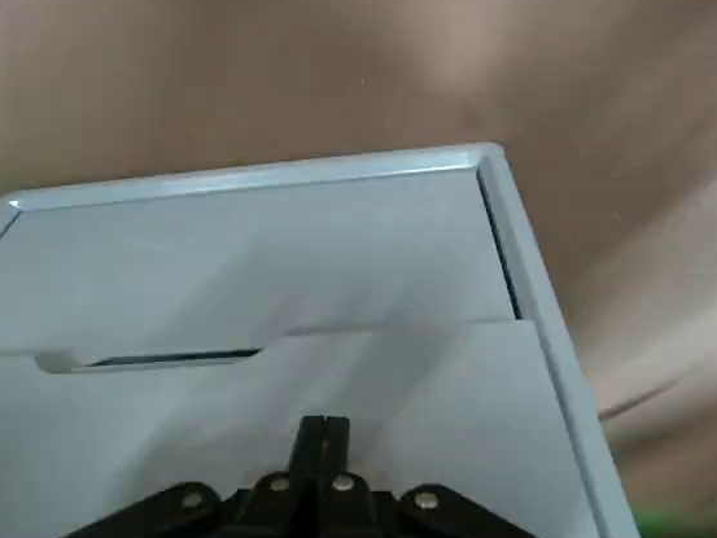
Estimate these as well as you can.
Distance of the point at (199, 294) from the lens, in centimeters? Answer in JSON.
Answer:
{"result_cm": 27.0}
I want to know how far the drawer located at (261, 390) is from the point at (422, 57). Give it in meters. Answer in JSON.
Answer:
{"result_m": 0.200}
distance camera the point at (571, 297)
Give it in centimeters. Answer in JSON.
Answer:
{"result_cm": 41.9}
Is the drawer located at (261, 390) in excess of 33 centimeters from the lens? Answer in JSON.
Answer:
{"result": false}
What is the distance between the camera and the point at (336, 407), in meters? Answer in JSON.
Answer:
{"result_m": 0.197}
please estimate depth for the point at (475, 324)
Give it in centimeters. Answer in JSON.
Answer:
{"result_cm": 22.2}
